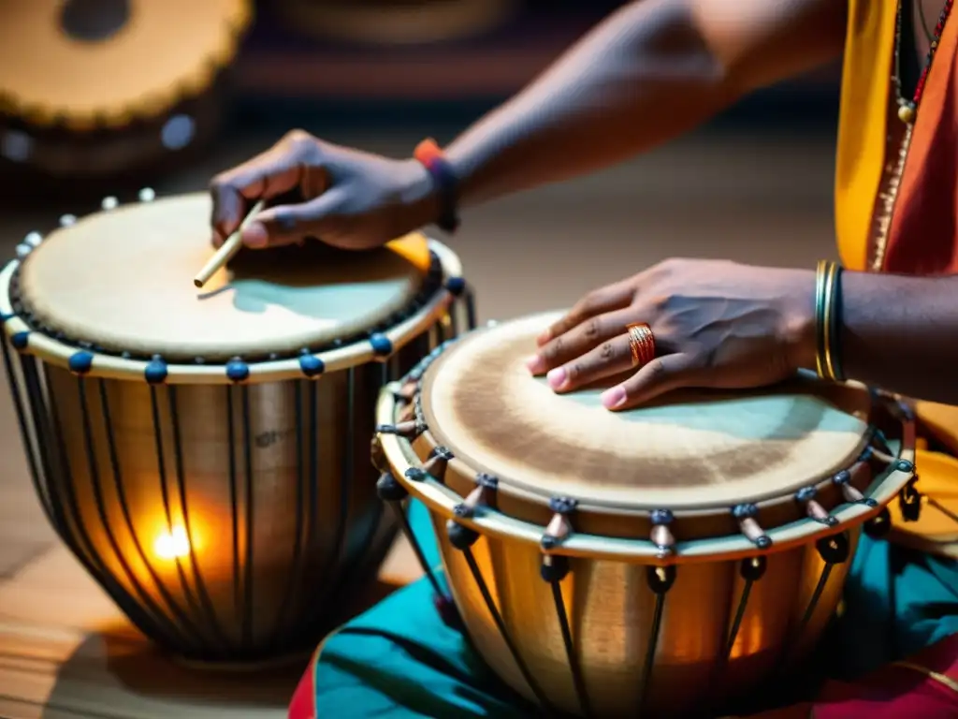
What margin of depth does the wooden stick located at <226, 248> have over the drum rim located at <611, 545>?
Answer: 0.8 feet
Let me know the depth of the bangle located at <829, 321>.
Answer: 3.5 feet
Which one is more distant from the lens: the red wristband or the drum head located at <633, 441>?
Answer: The red wristband
